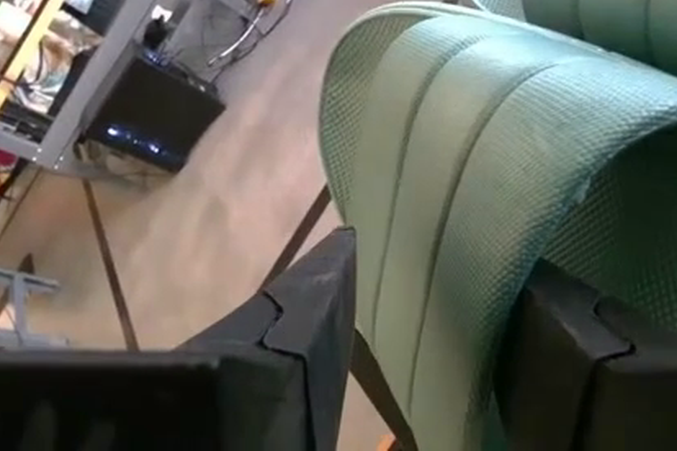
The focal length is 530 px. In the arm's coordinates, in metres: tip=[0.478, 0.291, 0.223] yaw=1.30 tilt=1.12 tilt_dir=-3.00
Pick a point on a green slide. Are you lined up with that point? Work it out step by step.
Green slide: pixel (494, 190)
Where the gripper would land if it went straight down: (416, 253)
Error right in the picture ≈ 0.025 m
Error up in the picture ≈ 0.001 m
Picture right, in the arm's axes = (cos(yaw), sin(yaw)) = (cos(1.30), sin(1.30)) = (0.267, 0.964)
Picture up, in the arm's axes = (-sin(yaw), cos(yaw)) = (-0.964, 0.267)
Move = error right · picture right + error up · picture up = 0.025 · (0.267, 0.964) + 0.001 · (-0.964, 0.267) = (0.006, 0.024) m
Target = tip + move = (0.478, 0.291) + (0.006, 0.024) = (0.484, 0.315) m
Distance to move = √(0.006² + 0.024²) = 0.025 m
Lined up (within 0.02 m)? 0.025 ≥ 0.02, so no
